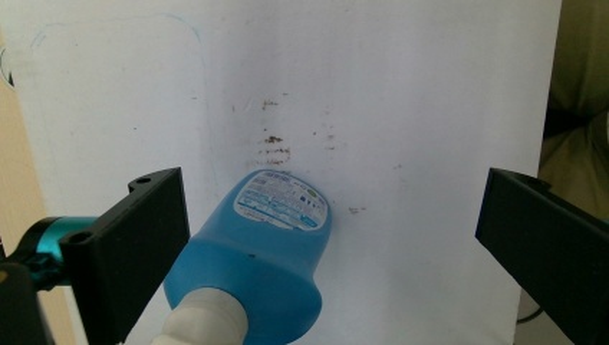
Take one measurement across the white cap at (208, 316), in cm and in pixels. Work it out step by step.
Physical size ≈ 3.1 cm
Opposite edges: (168, 316), (246, 316)
Apparent size = 246 − 168 = 78 px
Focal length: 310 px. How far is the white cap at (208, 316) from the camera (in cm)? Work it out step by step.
Distance from the camera = focal length × physical size ÷ apparent size = 310 × 3.1 ÷ 78 = 12.3 cm
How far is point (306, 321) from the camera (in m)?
0.16
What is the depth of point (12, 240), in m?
0.38
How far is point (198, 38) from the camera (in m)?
0.28
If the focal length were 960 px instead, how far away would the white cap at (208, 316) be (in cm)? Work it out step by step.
Distance from the camera = focal length × physical size ÷ apparent size = 960 × 3.1 ÷ 78 = 38.2 cm
